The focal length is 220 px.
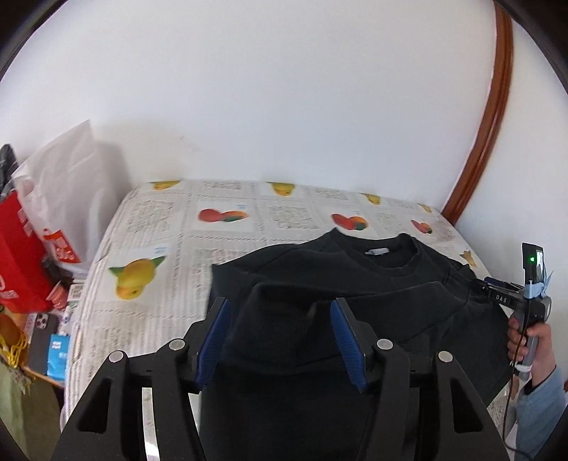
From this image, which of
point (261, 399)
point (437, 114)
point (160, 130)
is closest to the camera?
point (261, 399)

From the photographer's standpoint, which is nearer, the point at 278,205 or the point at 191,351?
the point at 191,351

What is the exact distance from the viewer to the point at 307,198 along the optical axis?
445mm

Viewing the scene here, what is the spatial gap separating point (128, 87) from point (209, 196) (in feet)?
0.941

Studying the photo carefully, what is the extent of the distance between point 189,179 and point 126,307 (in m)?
0.302

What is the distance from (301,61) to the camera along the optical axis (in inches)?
11.62

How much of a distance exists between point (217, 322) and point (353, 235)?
1.103 feet

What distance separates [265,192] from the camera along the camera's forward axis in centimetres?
42.7

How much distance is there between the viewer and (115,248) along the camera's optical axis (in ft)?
0.814

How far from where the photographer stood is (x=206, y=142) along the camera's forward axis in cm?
37.4

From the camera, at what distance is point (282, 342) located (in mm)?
185

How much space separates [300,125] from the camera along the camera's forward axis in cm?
38.9

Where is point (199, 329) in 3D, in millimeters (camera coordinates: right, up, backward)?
(-34, -37, -81)

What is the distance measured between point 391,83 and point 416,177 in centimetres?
29.9

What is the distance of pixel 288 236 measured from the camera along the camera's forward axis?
0.344 metres

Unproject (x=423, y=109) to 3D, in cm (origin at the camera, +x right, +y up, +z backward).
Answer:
(36.2, 33.6, -38.3)

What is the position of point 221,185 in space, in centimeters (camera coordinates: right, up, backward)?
(-12.0, 11.5, -41.7)

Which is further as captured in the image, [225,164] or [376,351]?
[225,164]

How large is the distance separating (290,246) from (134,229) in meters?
0.244

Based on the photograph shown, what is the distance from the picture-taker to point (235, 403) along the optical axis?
0.485ft

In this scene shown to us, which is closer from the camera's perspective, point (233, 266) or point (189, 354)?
point (189, 354)

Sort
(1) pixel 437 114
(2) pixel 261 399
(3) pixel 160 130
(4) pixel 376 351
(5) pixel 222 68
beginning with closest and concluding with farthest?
(4) pixel 376 351 < (2) pixel 261 399 < (5) pixel 222 68 < (3) pixel 160 130 < (1) pixel 437 114

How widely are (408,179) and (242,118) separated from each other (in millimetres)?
481
